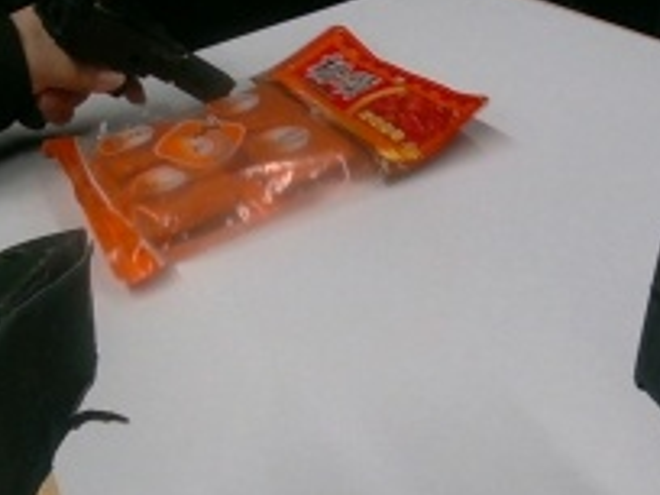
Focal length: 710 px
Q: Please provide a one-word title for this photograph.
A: Packaging
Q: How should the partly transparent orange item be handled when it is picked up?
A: Gently, without crushing it
Q: What's the z-distance of pixel (334,17) from the camera, in millimeters? No need to be exact. Format: JSON
A: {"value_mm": 655}
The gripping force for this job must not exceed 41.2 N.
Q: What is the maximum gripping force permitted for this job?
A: The maximum permitted gripping force is 41.2 N.
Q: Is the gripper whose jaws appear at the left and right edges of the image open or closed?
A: The gripper is open.
Q: Which is closest to the camera between the packet seen at (260,143) and pixel (286,431)? Format: JSON
A: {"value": "pixel (286,431)"}
Q: From the camera, how far is pixel (406,473), in millimeters? No need to be exact. Format: JSON
A: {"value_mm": 275}
